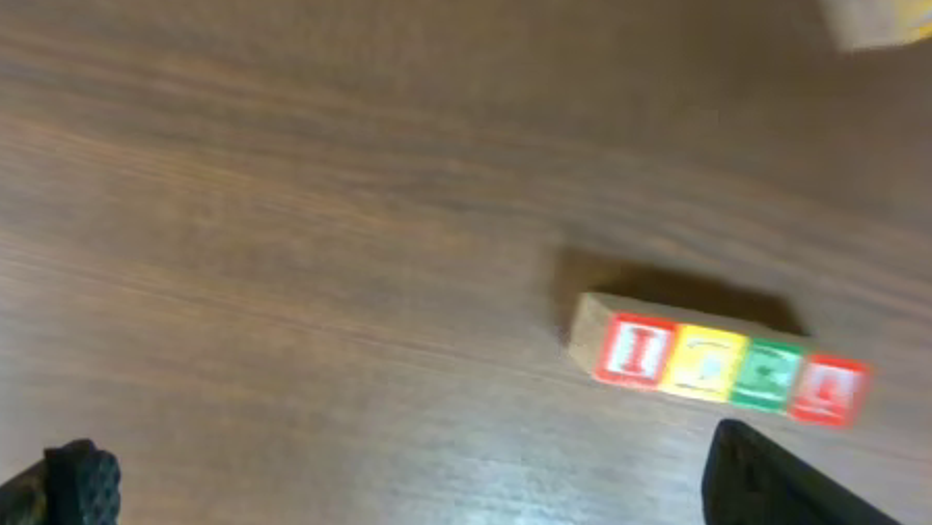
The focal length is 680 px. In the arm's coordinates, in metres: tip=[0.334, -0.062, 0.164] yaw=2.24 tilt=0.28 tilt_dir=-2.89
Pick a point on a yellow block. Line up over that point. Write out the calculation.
Yellow block: at (708, 349)
Spot straight below the gripper: (335, 230)
Error right in the picture ≈ 0.147 m
Error up in the picture ≈ -0.045 m
Picture right, in the arm's axes = (cos(yaw), sin(yaw)) = (cos(2.24), sin(2.24)) = (-0.620, 0.784)
Picture up, in the arm's axes = (-sin(yaw), cos(yaw)) = (-0.784, -0.620)
Move = error right × picture right + error up × picture up = 0.147 × (-0.620, 0.784) + (-0.045) × (-0.784, -0.620) = (-0.056, 0.143) m
Goal = tip + move = (0.334, -0.062) + (-0.056, 0.143) = (0.278, 0.081) m
Distance to move = √((-0.056)² + 0.143²) = 0.154 m
Lined up before the move (within 0.02 m)? 0.154 ≥ 0.02, so no
